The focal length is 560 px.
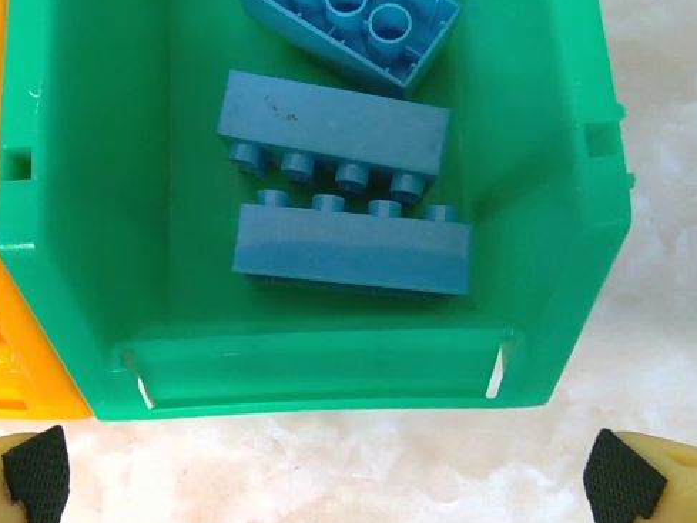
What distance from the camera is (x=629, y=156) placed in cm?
18.9

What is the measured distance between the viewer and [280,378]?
0.465 feet

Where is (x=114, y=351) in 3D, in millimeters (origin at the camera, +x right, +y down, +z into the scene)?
(-56, 22, 132)

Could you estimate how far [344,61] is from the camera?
6.81 inches

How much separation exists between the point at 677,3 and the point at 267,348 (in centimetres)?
18.2

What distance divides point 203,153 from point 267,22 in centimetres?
4.8

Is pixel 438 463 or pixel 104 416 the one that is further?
pixel 438 463

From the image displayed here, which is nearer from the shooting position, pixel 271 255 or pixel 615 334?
pixel 271 255

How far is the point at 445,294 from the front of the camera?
5.93 inches

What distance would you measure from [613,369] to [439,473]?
0.064 meters

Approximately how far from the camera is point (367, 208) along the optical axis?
0.174 metres

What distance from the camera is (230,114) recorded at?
0.505 ft

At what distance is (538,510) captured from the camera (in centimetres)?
17.6

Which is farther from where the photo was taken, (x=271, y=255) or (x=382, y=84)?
(x=382, y=84)

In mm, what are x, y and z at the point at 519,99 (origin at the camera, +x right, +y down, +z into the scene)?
(41, -39, 134)

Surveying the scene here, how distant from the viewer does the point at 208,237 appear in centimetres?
18.4

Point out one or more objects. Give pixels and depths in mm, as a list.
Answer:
- green bin [79, 187]: 121 mm

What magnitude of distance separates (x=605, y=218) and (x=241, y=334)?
0.277 ft
